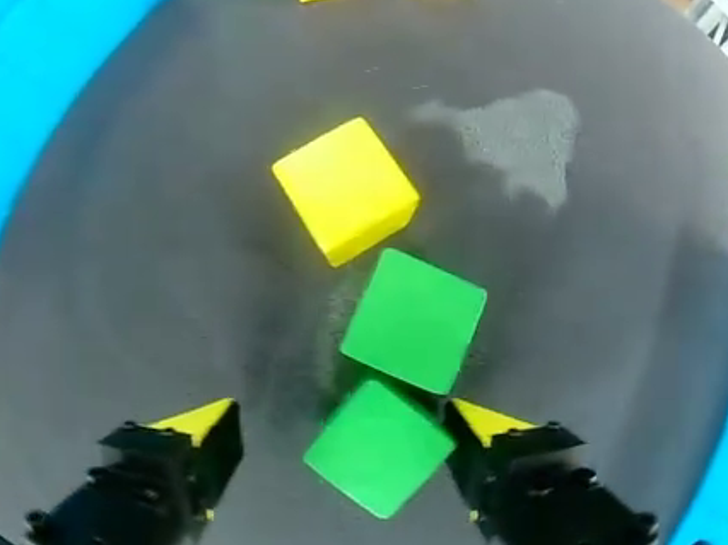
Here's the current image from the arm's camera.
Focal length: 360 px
Give me the depth of the yellow cube at (346,188). No need to be exact. Say it as you would aloud.
=> Nine centimetres.
depth of the point at (113,409)
No need to be exact. Say it as you would aloud.
=> Eleven centimetres.
Estimate how far from the lens the point at (233,342) is. No need to be exact. Say it as you would aloud.
=> Twelve centimetres.
Give the 3D distance separating the yellow cube at (346,188) and the point at (455,149). No need to be exact. Say it as you would aloud.
=> Five centimetres.
